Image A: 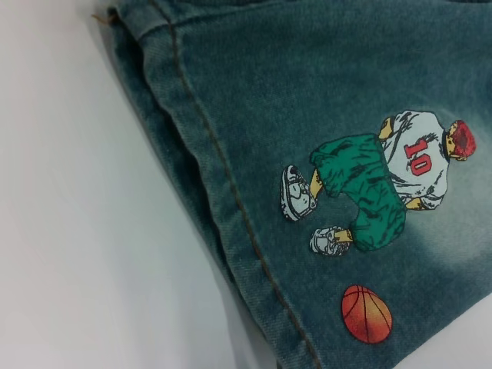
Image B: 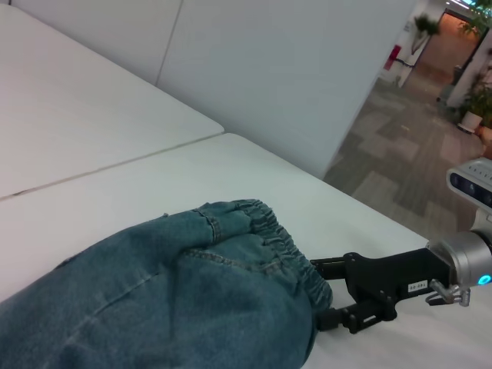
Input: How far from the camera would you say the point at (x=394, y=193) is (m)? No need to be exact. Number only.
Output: 3.01
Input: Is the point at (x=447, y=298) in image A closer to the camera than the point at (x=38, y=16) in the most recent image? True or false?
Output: true
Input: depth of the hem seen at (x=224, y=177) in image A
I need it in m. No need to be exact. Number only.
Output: 0.19
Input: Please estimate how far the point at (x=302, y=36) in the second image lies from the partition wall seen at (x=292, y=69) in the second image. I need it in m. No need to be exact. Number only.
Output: 0.06
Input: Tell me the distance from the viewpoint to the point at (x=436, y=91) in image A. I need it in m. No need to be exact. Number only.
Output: 0.30
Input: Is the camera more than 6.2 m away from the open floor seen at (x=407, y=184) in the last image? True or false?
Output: false
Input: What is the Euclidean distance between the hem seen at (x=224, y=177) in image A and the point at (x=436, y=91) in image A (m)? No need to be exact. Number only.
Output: 0.18
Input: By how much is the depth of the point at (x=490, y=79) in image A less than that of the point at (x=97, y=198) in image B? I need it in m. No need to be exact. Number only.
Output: 0.17
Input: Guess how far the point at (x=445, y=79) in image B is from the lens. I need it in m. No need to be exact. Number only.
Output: 5.99
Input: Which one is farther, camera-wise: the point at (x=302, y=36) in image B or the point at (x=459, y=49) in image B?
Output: point at (x=459, y=49) in image B
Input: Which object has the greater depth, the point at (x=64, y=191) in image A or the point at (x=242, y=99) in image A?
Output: point at (x=242, y=99) in image A
